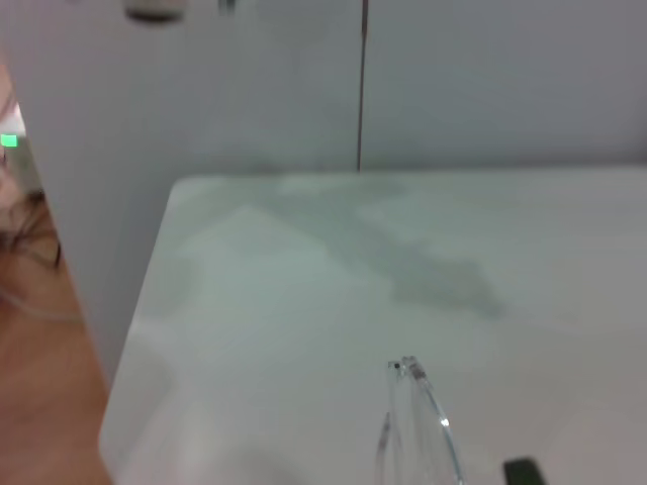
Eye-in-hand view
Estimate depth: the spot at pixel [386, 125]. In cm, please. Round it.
Approx. 65 cm.
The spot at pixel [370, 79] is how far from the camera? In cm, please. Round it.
Approx. 62 cm.
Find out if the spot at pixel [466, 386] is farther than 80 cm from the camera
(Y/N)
N.
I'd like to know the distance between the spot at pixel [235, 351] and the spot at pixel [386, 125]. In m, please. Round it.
Approx. 0.31 m.
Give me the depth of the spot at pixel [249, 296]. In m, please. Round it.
Approx. 0.51 m.
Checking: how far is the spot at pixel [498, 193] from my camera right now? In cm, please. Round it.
Approx. 64 cm.
